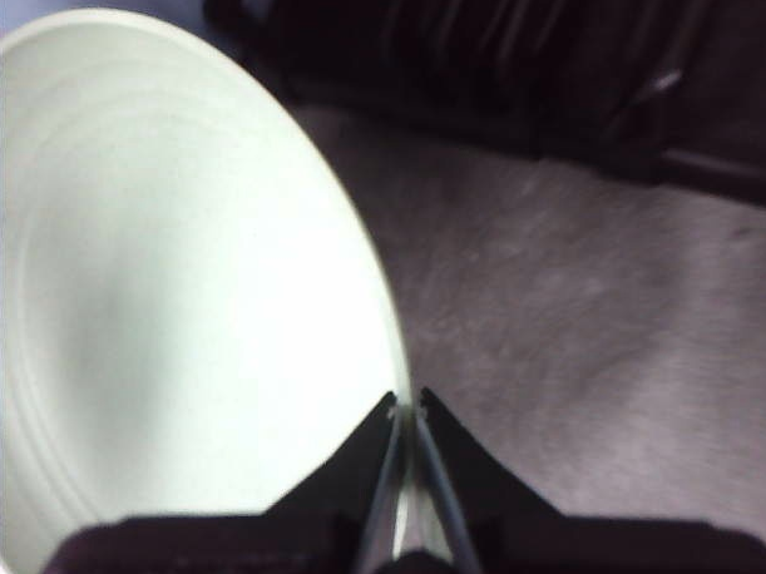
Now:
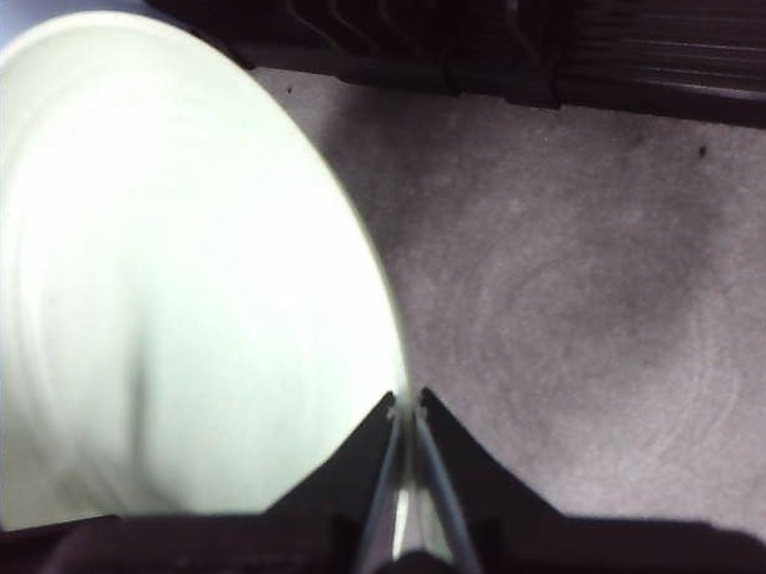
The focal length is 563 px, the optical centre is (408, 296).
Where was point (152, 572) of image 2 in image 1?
on the gripper
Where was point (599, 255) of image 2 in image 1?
[690, 349]
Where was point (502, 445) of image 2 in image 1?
hidden
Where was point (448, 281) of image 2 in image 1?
[509, 357]
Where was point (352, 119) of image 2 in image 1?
[412, 171]
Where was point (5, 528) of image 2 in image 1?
out of view
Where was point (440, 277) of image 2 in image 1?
[500, 351]
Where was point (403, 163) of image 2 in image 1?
[466, 224]
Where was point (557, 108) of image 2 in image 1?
[651, 187]
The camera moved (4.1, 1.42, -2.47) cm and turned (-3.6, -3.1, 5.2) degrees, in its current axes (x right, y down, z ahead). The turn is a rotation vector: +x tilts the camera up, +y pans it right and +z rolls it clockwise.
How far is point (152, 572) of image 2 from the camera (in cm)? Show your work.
Match in image 1: it moves with the camera, so can't triangulate
Depth by eye ≈ 5.3 cm
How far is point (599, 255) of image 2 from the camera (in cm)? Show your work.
Match in image 1: (690, 349)
Lens distortion: small
Corrected for the turn = (690, 349) rotated by (3.6, 3.1, -5.2) degrees = (731, 287)
Parallax in x = 731 − 599 = 132 px
Pixels from centre = 731 − 408 = 323 px
Depth = (focal length × move right − pixels from centre × move ahead) ÷ parallax = (563 × 4.1 − 323 × (-2.47)) ÷ 132 = (2308.3 − (-797.81)) ÷ 132 = 3106.11 ÷ 132 = 23.5 cm
